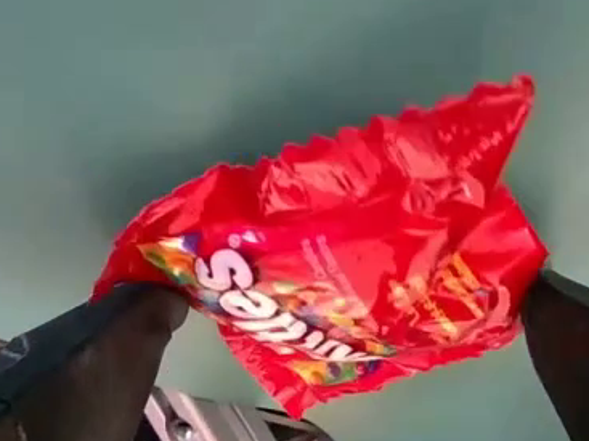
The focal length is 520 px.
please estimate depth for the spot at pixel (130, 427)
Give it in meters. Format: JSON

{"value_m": 0.090}

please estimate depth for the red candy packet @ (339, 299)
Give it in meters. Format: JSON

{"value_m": 0.088}

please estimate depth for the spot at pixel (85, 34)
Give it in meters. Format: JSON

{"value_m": 0.071}

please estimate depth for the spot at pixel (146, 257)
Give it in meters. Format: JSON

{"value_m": 0.090}

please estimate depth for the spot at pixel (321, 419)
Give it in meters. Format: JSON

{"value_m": 0.156}

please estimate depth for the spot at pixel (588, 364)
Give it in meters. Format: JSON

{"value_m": 0.085}

